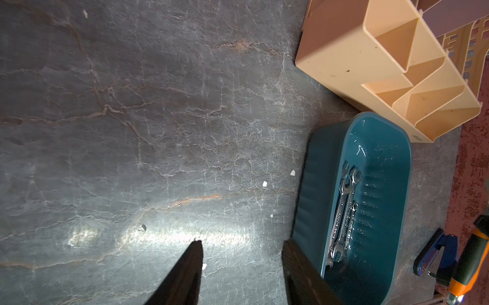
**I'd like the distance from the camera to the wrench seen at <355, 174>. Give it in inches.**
11.7 inches.

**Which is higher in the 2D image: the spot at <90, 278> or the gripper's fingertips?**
The gripper's fingertips.

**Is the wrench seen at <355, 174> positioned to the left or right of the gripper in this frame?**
Right.

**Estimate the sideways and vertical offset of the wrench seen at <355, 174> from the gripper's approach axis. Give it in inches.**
Right by 7.7 inches / down by 3.1 inches.

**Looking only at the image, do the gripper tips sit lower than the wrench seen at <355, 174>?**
Yes.

